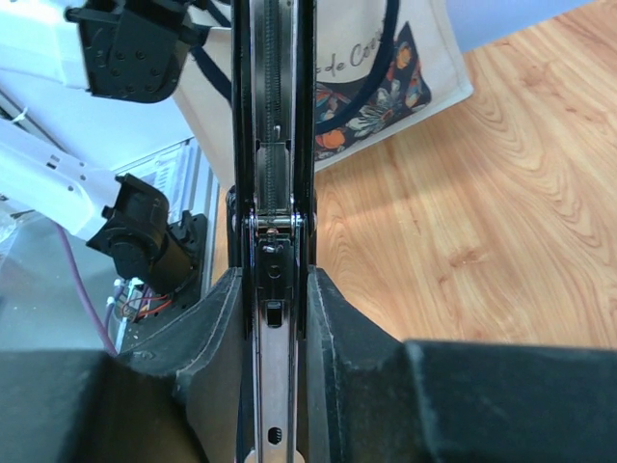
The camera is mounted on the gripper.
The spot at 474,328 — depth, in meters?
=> 0.361 m.
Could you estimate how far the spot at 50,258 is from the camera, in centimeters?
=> It's roughly 67.3 cm from the lens.
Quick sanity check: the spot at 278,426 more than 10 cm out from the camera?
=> Yes.
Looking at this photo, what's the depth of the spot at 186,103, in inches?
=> It's 17.6 in away.
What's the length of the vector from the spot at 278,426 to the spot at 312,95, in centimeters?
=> Somewhere around 10.8 cm.
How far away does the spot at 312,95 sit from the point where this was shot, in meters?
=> About 0.126 m from the camera.
